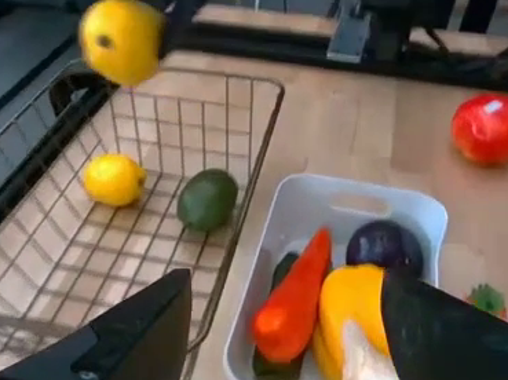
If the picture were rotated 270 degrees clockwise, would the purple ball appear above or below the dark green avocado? above
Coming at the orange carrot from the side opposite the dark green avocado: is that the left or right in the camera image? right
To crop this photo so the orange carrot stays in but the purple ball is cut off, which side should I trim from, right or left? right
